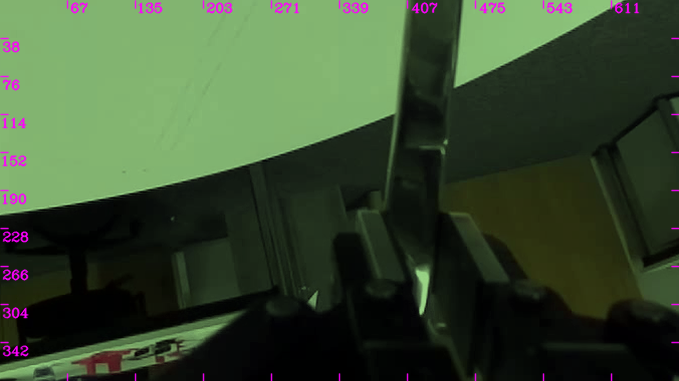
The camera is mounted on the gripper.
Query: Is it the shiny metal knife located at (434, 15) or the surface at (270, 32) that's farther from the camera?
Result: The surface at (270, 32).
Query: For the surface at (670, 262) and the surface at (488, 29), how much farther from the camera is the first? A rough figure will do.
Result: 296 cm.
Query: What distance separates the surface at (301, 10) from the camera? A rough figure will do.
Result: 47 cm.
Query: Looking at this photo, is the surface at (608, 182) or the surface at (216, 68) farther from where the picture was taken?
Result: The surface at (608, 182).
